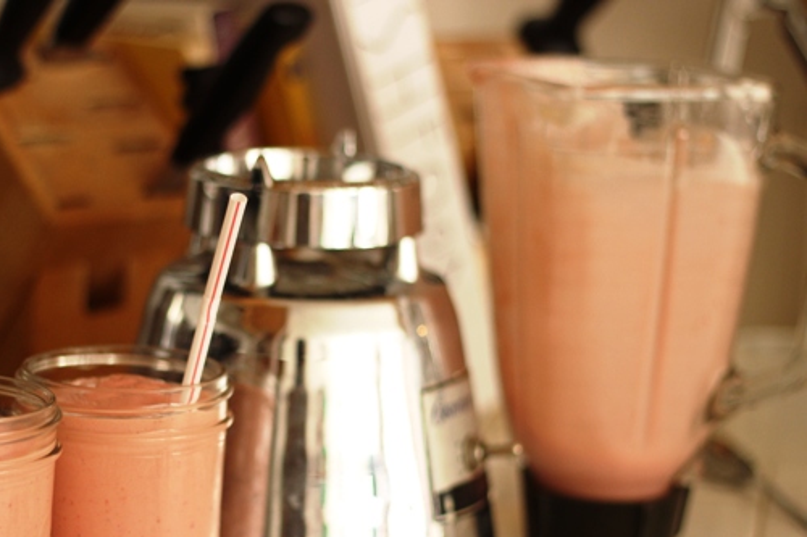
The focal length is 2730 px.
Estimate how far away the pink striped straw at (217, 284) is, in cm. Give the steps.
Opposite edges: (238, 193), (186, 403)
True size ≈ 8.6 cm
Apparent size = √((238 − 186)² + (403 − 193)²) = 216 px
Depth = focal length × true size ÷ apparent size = 2730 × 8.6 ÷ 216 = 108.7 cm
